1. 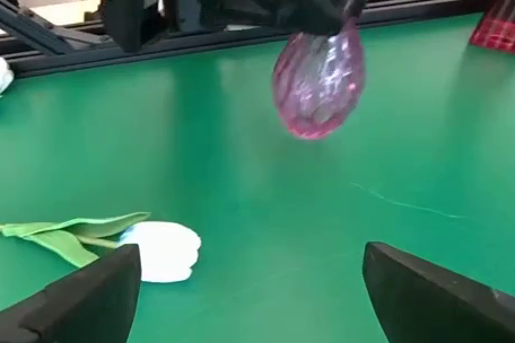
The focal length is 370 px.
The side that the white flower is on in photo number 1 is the left.
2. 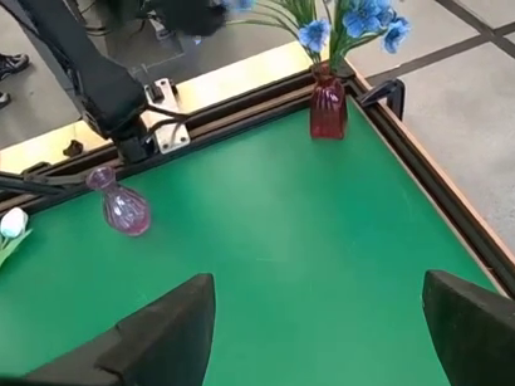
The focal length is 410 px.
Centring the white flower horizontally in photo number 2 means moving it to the right.
